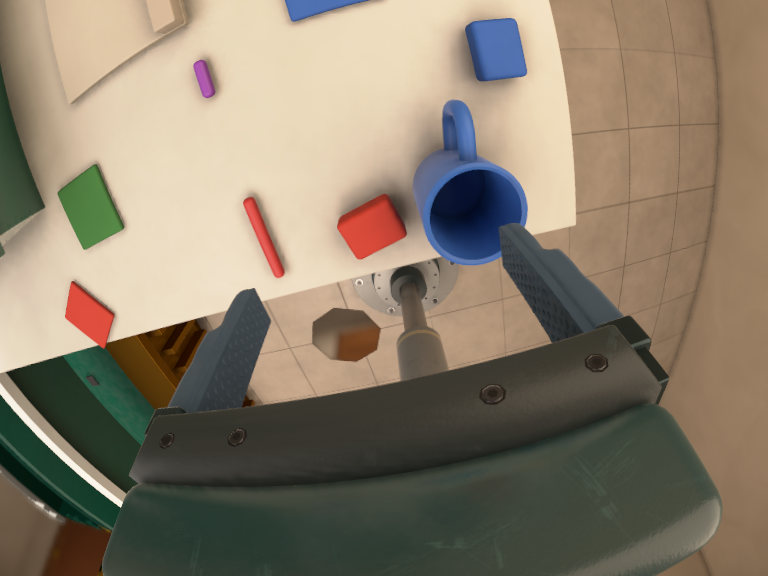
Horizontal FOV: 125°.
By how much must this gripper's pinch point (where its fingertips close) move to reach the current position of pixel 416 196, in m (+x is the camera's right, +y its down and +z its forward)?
(0.025, -0.057, 0.081)

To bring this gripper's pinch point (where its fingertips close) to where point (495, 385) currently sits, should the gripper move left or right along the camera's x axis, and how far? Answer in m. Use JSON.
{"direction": "right", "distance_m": 0.023}

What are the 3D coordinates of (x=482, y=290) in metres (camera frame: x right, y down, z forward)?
(0.381, 0.010, 1.319)

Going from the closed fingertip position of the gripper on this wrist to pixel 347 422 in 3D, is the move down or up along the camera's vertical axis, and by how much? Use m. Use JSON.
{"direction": "down", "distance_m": 0.030}

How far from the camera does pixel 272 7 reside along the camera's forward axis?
186 mm

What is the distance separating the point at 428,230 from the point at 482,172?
9.0 centimetres

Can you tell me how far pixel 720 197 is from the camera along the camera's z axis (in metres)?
1.061

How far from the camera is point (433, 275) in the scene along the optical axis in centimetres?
115.0

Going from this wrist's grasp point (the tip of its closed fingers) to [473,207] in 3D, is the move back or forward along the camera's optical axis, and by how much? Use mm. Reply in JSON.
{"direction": "forward", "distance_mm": 117}

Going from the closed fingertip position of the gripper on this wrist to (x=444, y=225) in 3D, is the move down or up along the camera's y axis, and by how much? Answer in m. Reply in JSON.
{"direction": "up", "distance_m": 0.042}

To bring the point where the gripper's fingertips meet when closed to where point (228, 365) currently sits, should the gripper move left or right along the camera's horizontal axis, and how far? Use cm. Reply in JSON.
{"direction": "left", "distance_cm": 5.3}

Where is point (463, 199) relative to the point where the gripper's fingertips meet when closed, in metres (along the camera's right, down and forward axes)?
(0.065, -0.064, 0.113)

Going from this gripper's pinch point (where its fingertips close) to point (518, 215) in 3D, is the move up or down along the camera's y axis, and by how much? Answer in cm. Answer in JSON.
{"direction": "up", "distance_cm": 4.0}

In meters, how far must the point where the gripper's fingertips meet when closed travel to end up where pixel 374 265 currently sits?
0.148

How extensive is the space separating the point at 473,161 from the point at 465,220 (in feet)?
0.270

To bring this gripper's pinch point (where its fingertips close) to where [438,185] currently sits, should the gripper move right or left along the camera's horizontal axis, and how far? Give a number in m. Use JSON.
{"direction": "right", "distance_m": 0.033}

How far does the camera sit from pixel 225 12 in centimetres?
18.3

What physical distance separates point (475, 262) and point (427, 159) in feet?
0.278

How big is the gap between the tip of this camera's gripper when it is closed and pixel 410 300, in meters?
0.855

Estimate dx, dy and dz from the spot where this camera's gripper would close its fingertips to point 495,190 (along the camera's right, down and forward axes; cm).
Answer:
(8.4, -6.6, 8.7)
